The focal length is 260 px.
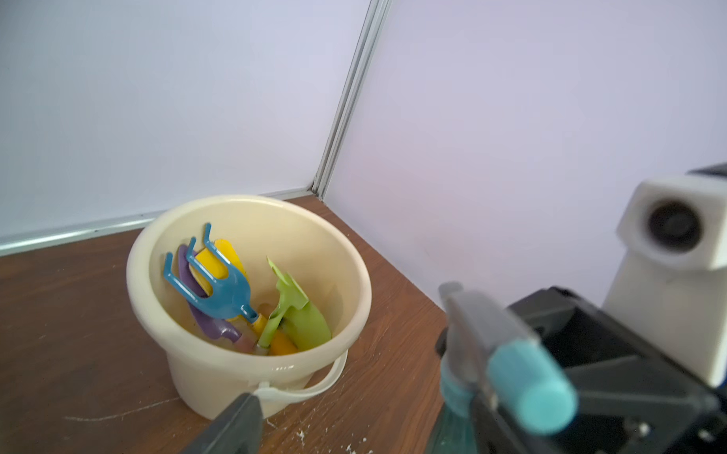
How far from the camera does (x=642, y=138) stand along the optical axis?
0.417 metres

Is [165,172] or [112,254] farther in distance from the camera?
[165,172]

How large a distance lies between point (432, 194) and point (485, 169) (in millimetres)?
125

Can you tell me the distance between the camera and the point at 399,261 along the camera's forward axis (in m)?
0.730

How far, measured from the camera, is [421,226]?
67.0cm

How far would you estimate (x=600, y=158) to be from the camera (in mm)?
450

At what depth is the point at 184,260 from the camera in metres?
0.267

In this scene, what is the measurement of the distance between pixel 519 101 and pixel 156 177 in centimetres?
66.8

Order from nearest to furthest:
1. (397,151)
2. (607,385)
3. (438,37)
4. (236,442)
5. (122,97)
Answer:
(236,442)
(607,385)
(122,97)
(438,37)
(397,151)

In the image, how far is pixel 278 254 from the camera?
36.4 centimetres

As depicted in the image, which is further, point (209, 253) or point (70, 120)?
point (70, 120)

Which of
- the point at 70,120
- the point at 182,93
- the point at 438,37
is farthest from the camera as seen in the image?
the point at 438,37

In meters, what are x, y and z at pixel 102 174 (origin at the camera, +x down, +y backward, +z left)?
(-0.074, -0.414, 0.400)

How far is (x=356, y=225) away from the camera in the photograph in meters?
0.802

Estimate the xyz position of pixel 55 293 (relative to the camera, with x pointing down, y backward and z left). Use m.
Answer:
(0.077, -0.326, 0.384)

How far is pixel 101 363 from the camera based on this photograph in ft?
0.953

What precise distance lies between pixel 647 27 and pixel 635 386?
0.535m

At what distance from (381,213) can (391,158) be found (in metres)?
0.139

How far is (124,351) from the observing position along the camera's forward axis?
0.307m

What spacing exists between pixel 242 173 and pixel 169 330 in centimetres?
50.1

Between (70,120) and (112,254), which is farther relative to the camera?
(112,254)

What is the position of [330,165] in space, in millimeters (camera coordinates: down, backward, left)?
(-168, -815, 98)

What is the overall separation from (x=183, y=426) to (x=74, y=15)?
0.447 metres
